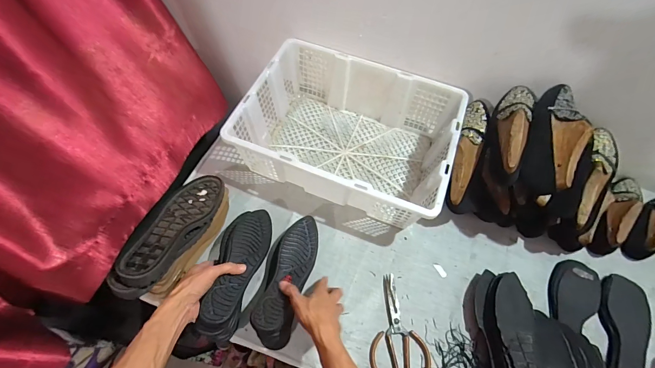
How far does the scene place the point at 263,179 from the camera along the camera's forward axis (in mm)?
789

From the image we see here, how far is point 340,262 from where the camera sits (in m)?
0.69

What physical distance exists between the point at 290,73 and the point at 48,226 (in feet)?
2.11

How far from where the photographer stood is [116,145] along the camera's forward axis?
28.62 inches

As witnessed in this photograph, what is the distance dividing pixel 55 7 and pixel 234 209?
0.50m

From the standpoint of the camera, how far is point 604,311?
2.124 ft

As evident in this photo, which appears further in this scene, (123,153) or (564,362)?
(123,153)

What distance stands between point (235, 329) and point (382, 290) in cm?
30.4

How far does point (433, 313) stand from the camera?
2.129ft

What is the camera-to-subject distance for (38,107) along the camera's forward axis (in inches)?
23.32

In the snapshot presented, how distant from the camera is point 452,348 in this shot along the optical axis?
618 millimetres

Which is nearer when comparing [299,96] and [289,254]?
[289,254]

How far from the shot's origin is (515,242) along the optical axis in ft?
2.40

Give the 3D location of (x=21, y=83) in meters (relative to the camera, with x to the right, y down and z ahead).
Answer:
(-0.542, -0.178, 0.560)

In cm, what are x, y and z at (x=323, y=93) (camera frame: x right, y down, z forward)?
(-1.0, -25.7, 89.4)

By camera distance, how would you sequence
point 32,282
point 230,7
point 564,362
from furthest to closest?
1. point 230,7
2. point 32,282
3. point 564,362

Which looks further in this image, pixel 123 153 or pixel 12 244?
pixel 123 153

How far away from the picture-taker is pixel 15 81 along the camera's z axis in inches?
21.75

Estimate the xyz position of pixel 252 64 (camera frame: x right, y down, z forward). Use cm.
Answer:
(-22.9, -36.4, 96.4)

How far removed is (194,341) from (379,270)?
2.844 feet

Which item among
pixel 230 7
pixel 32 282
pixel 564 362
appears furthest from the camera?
pixel 230 7

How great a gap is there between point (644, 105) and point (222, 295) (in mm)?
1036

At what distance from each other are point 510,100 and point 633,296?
1.558 ft
